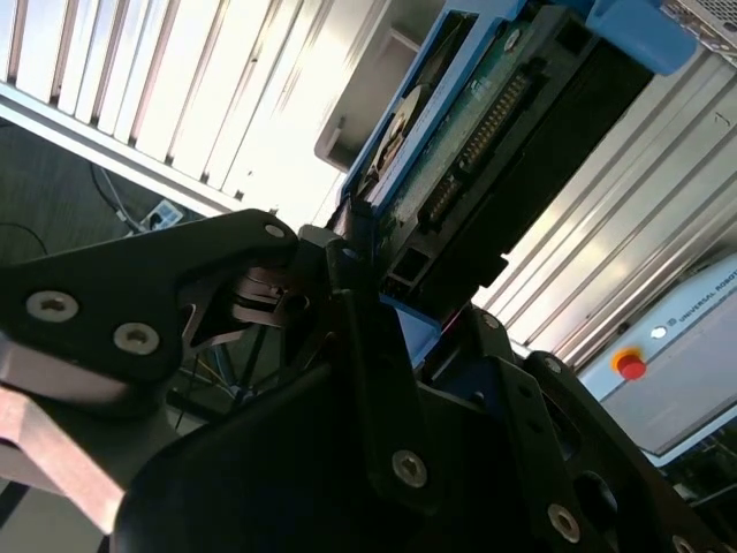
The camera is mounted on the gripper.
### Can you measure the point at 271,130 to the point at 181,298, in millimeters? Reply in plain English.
The straight-line distance between the point at 271,130 and the point at 181,298 is 406 millimetres.

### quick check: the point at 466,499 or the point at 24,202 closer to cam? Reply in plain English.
Measured from the camera, the closer of the point at 466,499 and the point at 24,202 is the point at 466,499.

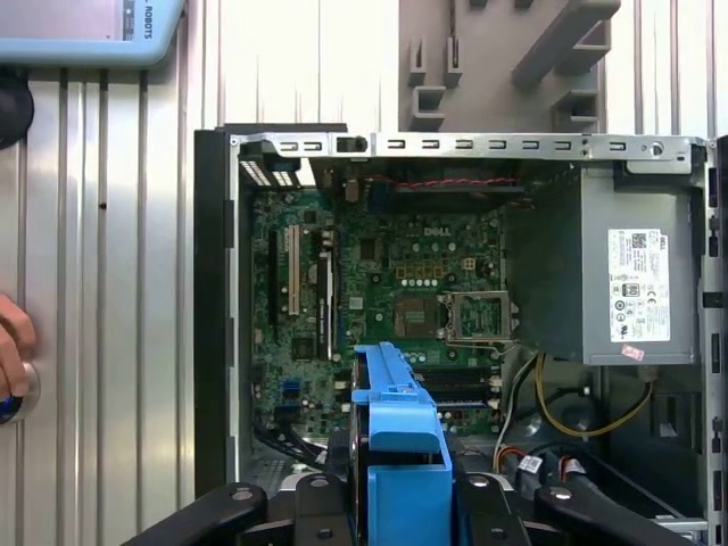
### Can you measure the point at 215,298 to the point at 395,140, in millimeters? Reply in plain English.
The straight-line distance between the point at 215,298 and the point at 395,140 is 152 millimetres.

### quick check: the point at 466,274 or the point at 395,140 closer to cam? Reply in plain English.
Measured from the camera, the closer of the point at 466,274 and the point at 395,140 is the point at 395,140.

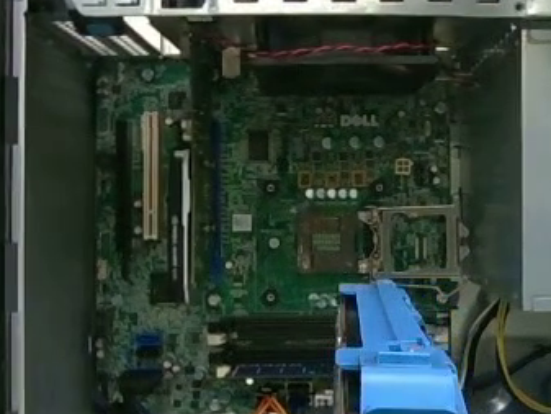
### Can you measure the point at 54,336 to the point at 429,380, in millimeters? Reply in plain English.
The straight-line distance between the point at 54,336 and the point at 429,380 is 299 millimetres.

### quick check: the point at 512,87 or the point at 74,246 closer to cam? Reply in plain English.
Measured from the camera, the closer of the point at 512,87 and the point at 74,246 is the point at 512,87.

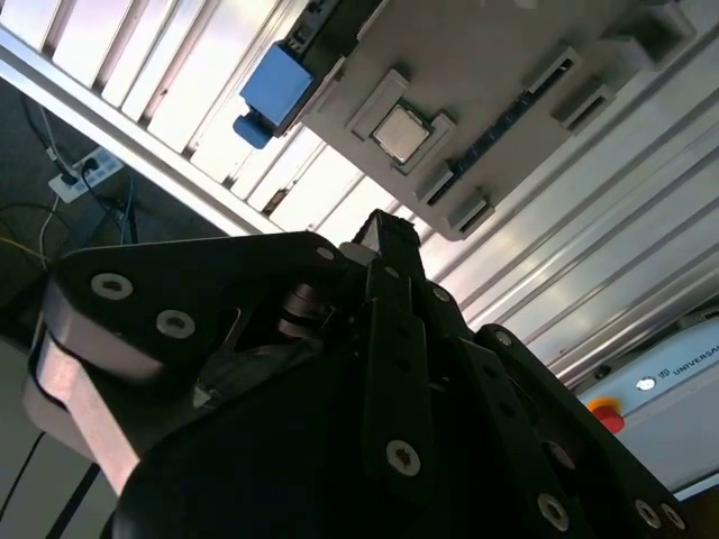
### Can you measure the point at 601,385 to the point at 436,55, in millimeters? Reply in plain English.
The straight-line distance between the point at 601,385 and the point at 436,55 is 341 millimetres.

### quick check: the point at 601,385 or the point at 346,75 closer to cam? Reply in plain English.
Measured from the camera, the closer of the point at 601,385 and the point at 346,75 is the point at 346,75.

